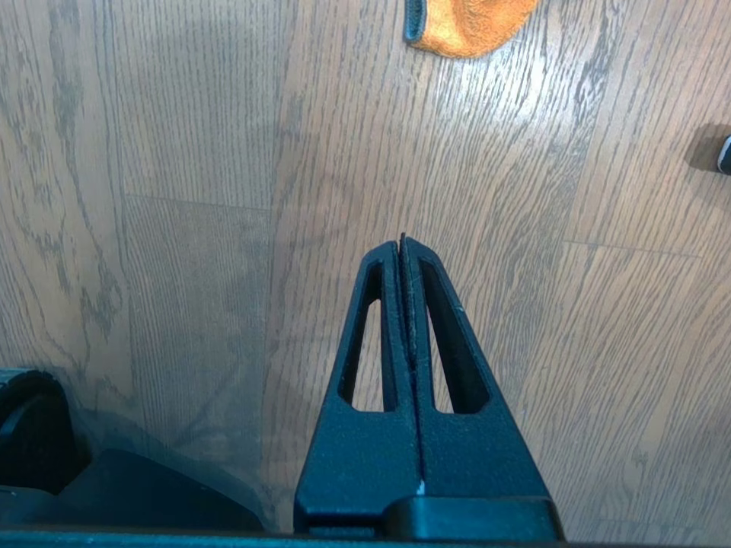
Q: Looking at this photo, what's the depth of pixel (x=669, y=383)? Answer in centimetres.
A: 49.3
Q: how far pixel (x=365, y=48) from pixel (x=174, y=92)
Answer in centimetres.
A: 15.5
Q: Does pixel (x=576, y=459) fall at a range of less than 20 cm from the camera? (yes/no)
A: No
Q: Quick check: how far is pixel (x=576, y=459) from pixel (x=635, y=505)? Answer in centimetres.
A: 10.5
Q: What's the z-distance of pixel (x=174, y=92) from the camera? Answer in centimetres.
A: 38.5
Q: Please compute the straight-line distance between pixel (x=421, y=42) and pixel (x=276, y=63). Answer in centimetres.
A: 11.3
